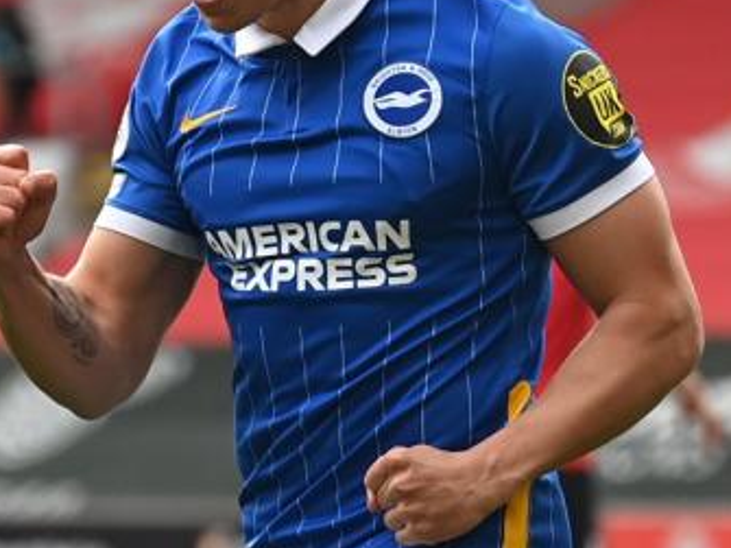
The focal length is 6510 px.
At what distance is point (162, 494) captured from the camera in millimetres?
40735

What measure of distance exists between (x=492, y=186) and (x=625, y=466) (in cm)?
2959

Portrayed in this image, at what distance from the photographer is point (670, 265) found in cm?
935

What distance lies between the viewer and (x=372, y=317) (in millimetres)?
9455

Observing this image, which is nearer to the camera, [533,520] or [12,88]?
[533,520]

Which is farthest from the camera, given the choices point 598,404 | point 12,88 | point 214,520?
point 12,88

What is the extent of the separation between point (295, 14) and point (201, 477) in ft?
102

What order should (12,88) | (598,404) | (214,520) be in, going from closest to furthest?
(598,404) < (214,520) < (12,88)

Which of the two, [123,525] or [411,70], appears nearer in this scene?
[411,70]

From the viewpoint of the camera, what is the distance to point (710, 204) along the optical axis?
46.0m

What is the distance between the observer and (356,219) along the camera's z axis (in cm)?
941

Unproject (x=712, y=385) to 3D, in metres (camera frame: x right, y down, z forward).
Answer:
(2.11, 0.68, 39.65)

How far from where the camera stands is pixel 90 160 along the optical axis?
50484mm

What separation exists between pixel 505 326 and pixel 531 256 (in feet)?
0.36

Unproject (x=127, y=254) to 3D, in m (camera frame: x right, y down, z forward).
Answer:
(-0.37, -0.03, 10.19)

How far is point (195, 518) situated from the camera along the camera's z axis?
3836 cm

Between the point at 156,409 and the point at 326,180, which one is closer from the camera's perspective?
the point at 326,180

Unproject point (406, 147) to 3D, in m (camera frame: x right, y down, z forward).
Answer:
(0.06, -0.18, 9.39)

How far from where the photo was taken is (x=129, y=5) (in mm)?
54873

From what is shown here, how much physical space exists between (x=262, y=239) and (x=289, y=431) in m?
0.29

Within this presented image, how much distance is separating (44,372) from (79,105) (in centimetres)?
4237

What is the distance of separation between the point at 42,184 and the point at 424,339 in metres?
0.63

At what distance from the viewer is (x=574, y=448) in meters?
9.26
